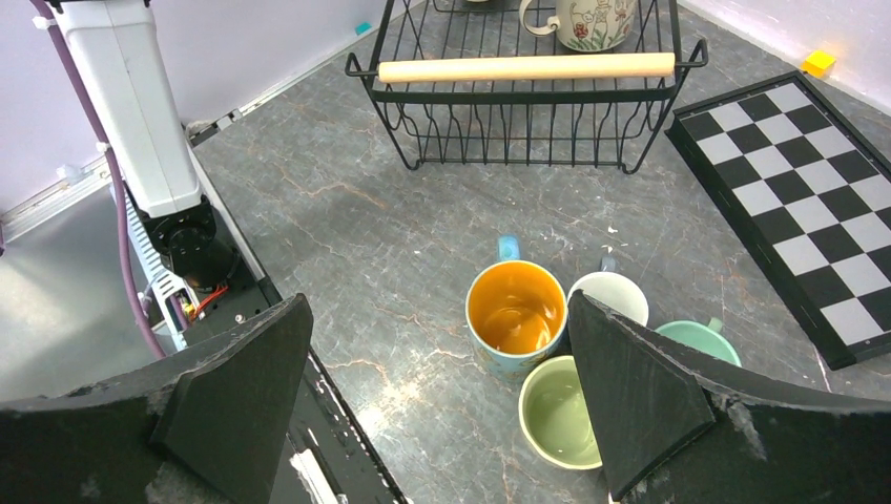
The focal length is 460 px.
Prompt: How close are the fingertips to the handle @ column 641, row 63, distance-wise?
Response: 31.7 centimetres

